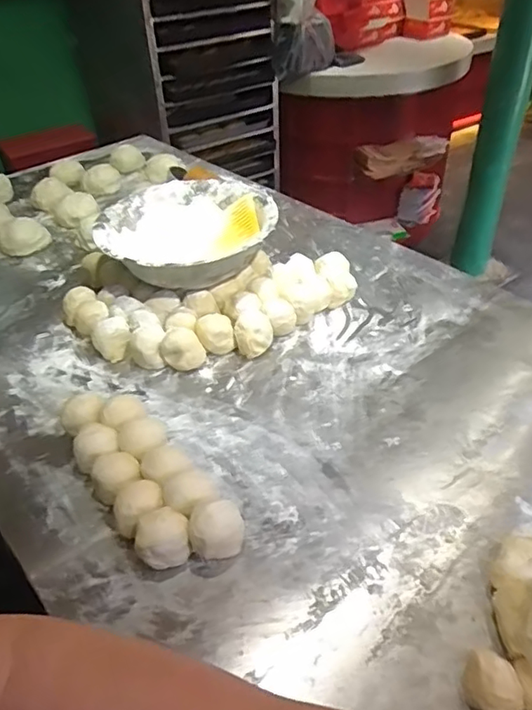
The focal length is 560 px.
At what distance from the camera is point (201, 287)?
2.758 ft

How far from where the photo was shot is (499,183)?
2.108 m

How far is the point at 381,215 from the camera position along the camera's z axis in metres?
2.518

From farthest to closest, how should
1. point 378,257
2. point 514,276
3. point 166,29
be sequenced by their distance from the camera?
point 514,276, point 166,29, point 378,257

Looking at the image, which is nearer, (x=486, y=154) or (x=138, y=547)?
(x=138, y=547)

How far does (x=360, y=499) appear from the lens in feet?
2.019

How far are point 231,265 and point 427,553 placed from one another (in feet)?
1.520

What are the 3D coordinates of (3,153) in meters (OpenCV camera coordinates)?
(-1.075, -0.824, 2.271)

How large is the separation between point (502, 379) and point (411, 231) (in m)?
2.017

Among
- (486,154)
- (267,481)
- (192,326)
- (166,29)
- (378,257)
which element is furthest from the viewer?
(486,154)

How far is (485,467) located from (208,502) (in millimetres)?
322

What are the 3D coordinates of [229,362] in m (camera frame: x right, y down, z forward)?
(-0.053, 0.010, 0.805)

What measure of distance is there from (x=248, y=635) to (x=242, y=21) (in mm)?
1935

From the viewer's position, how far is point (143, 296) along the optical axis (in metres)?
0.864

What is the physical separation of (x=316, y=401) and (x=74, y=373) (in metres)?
0.349

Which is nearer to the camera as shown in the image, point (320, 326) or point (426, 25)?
point (320, 326)

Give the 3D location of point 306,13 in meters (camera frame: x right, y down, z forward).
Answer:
(0.138, -1.166, 1.903)

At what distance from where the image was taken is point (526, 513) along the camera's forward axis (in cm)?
59.7

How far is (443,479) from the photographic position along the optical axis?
632 mm

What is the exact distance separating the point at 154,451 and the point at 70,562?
0.454 feet

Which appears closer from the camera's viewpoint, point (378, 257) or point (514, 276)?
point (378, 257)

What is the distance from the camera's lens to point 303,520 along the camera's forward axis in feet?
1.946

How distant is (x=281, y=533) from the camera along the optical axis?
58.4 centimetres
